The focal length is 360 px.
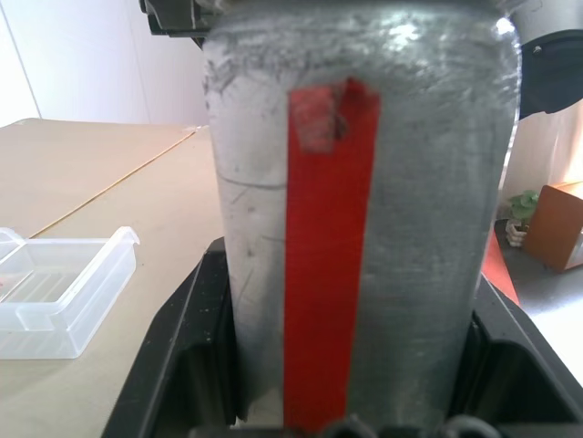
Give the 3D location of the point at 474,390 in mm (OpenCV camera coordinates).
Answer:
(31, 30, 62)

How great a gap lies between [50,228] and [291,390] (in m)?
0.379

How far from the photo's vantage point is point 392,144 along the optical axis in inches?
2.13

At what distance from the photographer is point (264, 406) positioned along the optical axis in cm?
6.3

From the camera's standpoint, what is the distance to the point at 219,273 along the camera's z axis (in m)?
0.070

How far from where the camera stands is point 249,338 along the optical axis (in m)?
0.060

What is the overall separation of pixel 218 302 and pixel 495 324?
48 mm

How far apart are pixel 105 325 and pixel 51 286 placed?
0.176 ft

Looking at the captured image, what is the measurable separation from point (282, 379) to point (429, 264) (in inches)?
1.19

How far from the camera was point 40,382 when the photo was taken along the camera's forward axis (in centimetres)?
19.4

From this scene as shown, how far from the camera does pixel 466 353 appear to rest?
6.2cm

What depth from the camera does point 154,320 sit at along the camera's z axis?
63 mm

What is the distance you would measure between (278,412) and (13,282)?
27.1 centimetres

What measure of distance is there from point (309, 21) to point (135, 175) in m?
0.457

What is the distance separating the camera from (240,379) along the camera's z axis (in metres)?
0.065

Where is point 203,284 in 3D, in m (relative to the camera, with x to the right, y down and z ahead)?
(-0.017, 0.012, 0.067)

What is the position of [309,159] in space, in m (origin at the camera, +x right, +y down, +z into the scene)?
(0.002, -0.009, 0.056)

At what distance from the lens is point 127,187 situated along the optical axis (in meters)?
0.428
